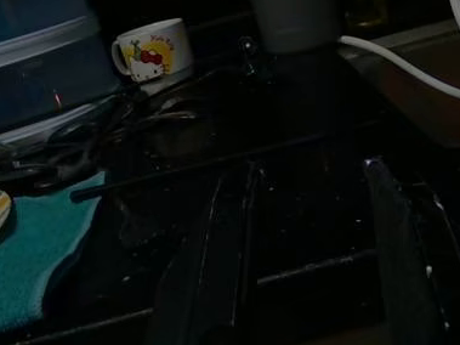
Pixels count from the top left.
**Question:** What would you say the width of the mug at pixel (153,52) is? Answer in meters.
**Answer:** 0.079 m.

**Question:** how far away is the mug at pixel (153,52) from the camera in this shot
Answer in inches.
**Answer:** 24.6 in.

